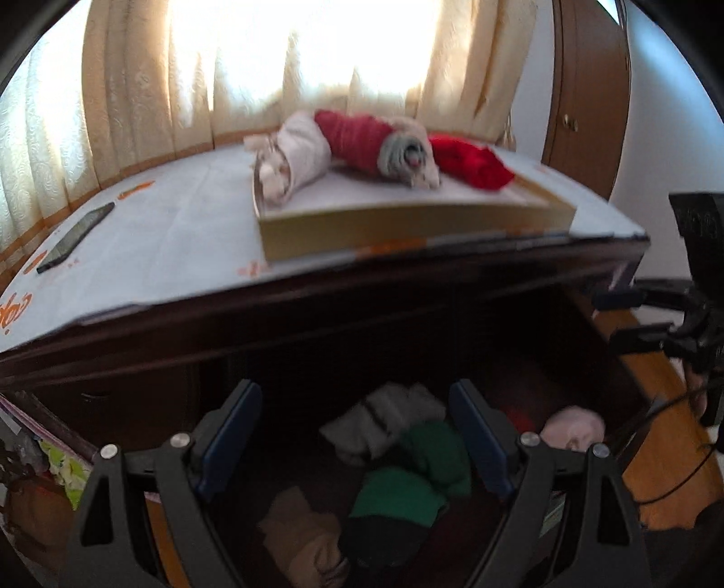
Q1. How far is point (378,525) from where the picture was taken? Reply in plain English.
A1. Around 12.3 centimetres.

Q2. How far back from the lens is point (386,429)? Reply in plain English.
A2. The camera is 20.2 centimetres from point (386,429).

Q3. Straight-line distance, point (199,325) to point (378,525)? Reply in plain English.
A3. Roughly 15.2 centimetres in a straight line.

